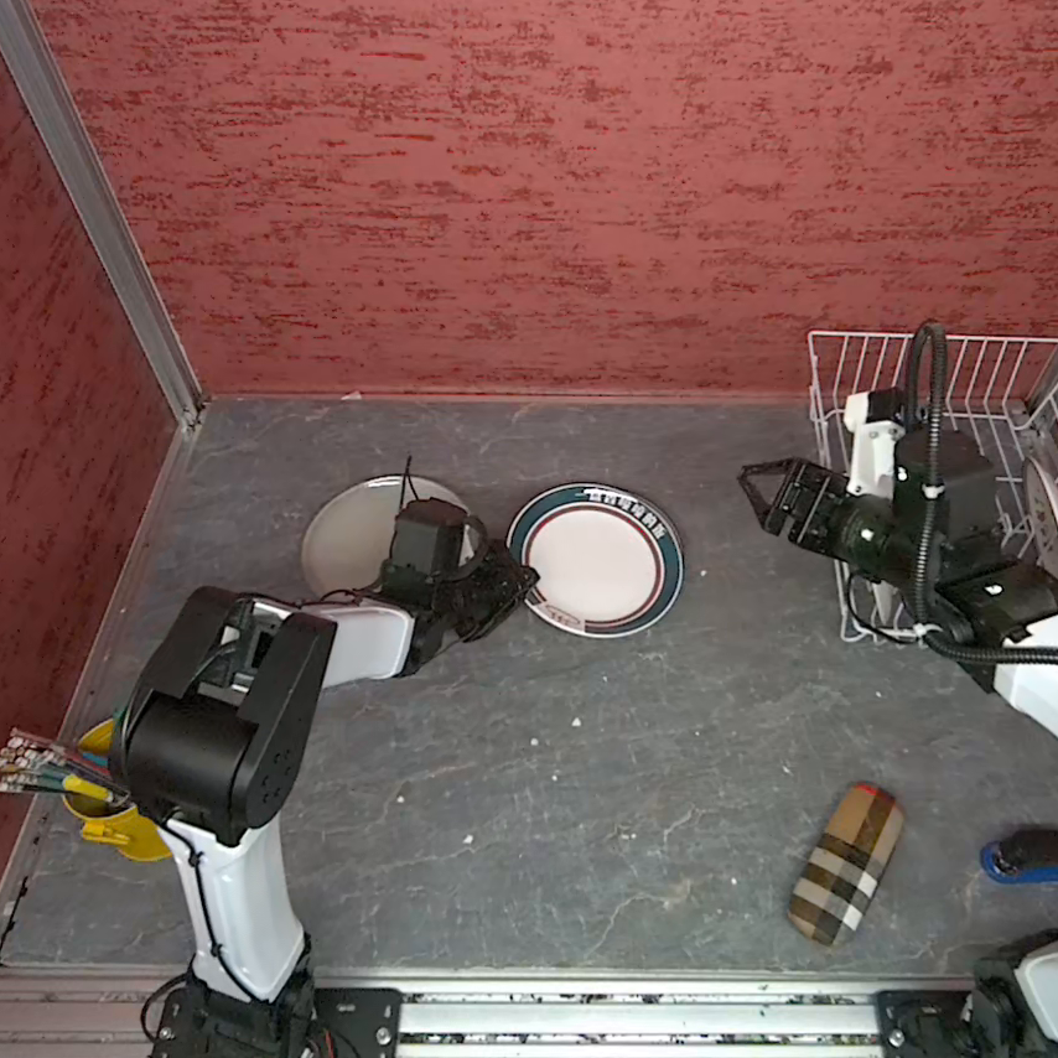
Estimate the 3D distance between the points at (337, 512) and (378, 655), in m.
0.432
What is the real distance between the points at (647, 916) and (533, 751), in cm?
19.3
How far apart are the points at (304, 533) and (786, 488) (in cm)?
60.8
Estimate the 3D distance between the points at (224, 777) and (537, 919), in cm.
42.4
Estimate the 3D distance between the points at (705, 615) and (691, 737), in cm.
15.5
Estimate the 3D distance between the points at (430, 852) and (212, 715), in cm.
40.9
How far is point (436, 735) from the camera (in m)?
0.933
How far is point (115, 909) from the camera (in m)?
0.817
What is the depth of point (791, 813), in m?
0.884
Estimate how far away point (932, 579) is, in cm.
62.2
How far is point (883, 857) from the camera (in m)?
0.831
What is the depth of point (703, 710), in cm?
95.3
